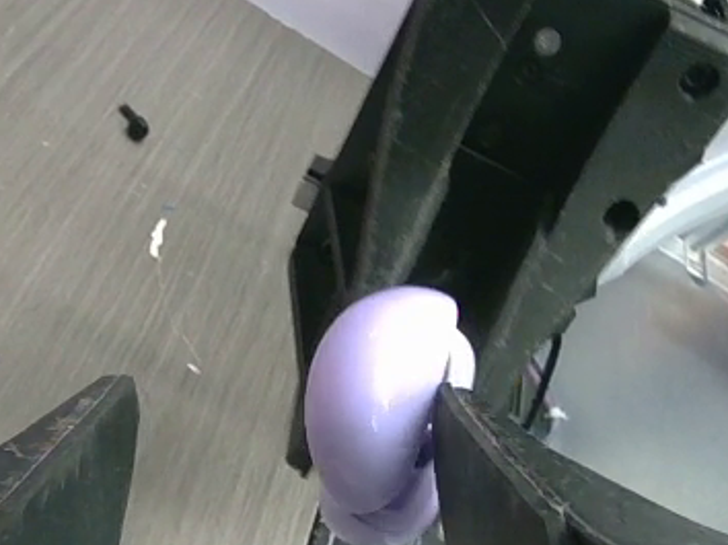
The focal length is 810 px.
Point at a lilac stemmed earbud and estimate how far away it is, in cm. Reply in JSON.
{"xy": [381, 362], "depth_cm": 13.9}
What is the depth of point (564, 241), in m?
0.177
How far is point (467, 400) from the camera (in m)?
0.131
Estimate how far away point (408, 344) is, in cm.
14.1
